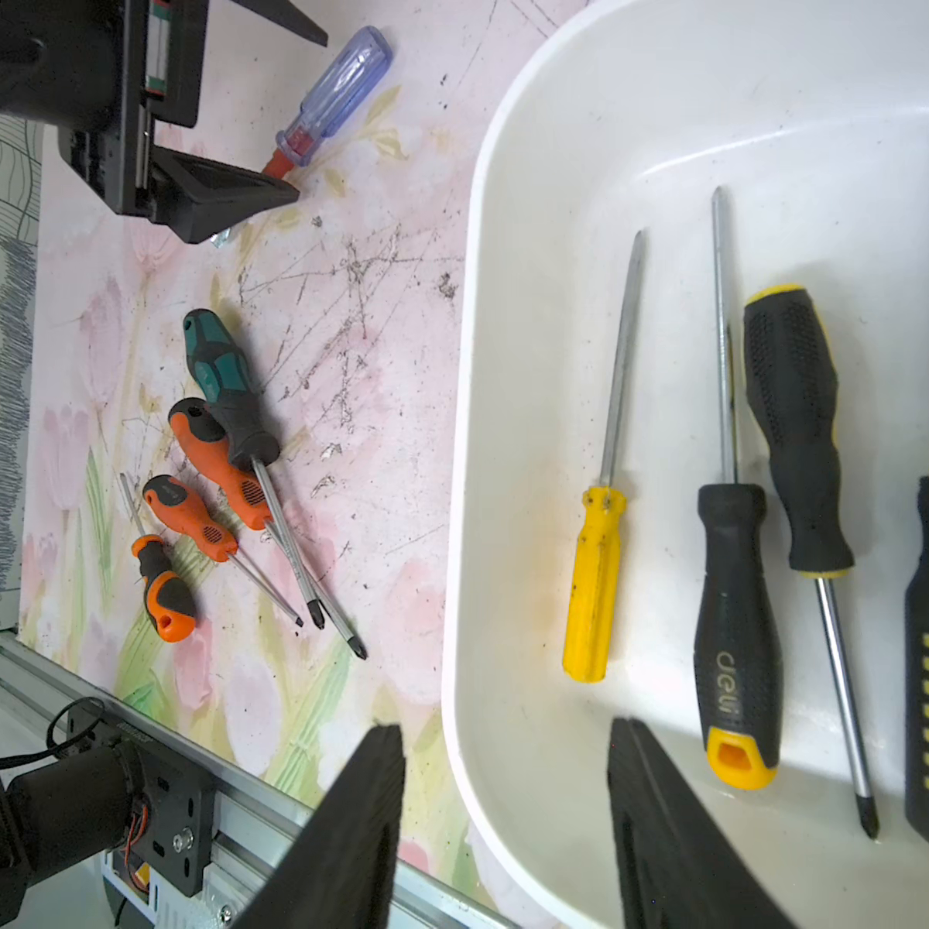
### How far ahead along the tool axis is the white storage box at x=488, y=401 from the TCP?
10.2 centimeters

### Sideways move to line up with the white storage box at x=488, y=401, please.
left 0.5 centimeters

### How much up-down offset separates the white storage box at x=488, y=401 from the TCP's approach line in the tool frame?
up 2.4 centimeters

